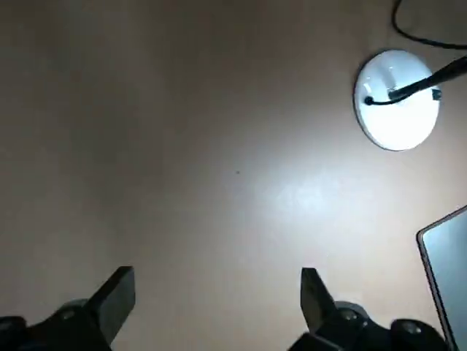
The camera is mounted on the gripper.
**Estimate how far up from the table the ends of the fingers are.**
17.2cm

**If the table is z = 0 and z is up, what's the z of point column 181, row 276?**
0.0cm

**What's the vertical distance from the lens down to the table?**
32.4cm

